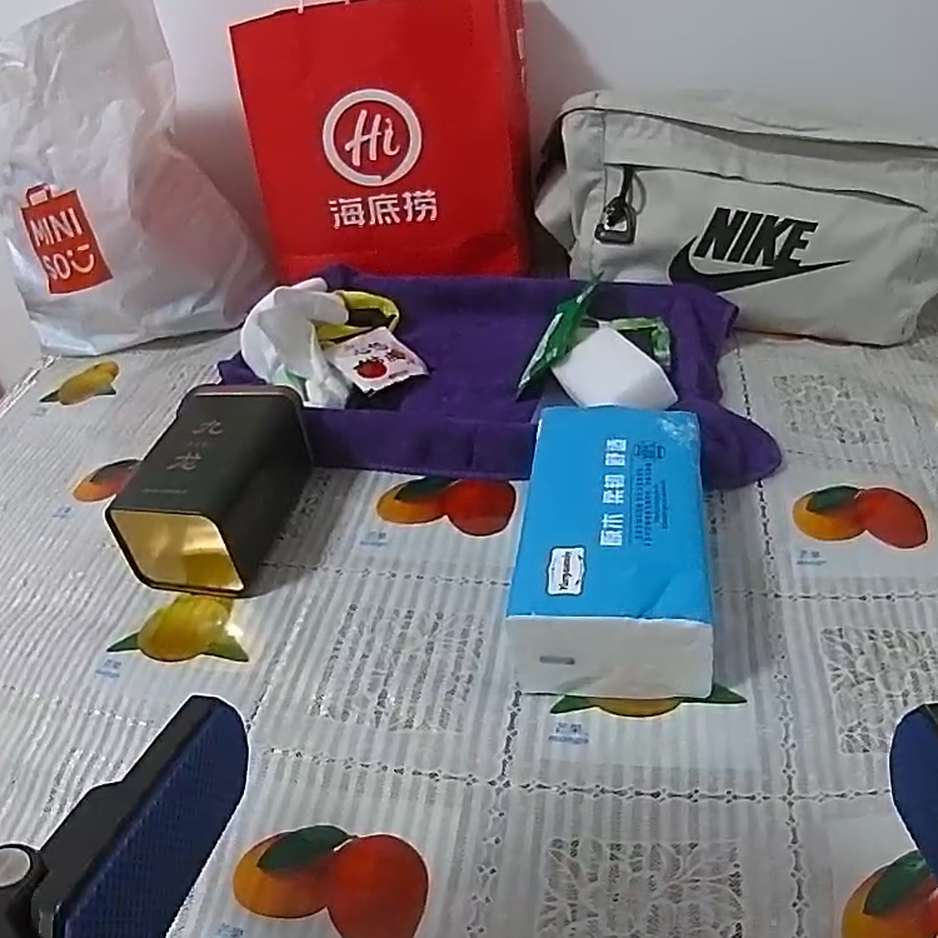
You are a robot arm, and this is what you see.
For my lab report, what is the width of the blue tissue pack? Use a full sentence.
Answer: For the blue tissue pack, the width is 8cm.
Hey, which is nearer the camera, the blue tissue pack or the white plastic bag? Use a full sentence.
Answer: Looking at the blue tissue pack and the white plastic bag, the camera sits closer to the blue tissue pack.
Please give distance of the blue tissue pack at 605,603 from the white plastic bag at 126,247. Use a full sentence.
Answer: Taking depth into account, the blue tissue pack at 605,603 and the white plastic bag at 126,247 are 51cm apart.
